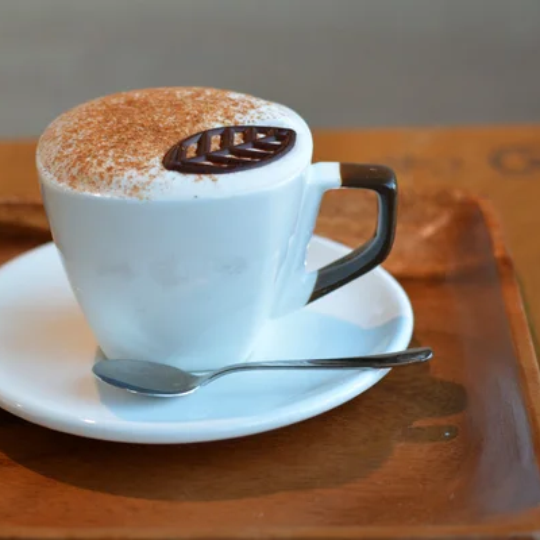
Q: How far does the camera sit from the white ceramic cup?
[a] 0.25 metres
[b] 0.76 metres
[c] 0.43 metres
A: c
Q: How far back from the lens is the cappuccino?
[a] 0.21 metres
[b] 0.44 metres
A: b
Q: How far does the spoon handle at (336, 363) sit from the cappuccino at (147, 137)?
[a] 0.15 metres
[b] 0.06 metres
[c] 0.09 metres
[d] 0.23 metres
A: c
Q: Tell me the distance between the camera and the white saucer.
[a] 1.83 metres
[b] 0.93 metres
[c] 0.24 metres
[d] 0.48 metres
A: d
Q: What's the depth of the spoon handle at (336, 363) in this frame?
[a] 0.91 metres
[b] 0.45 metres
[c] 0.22 metres
A: b
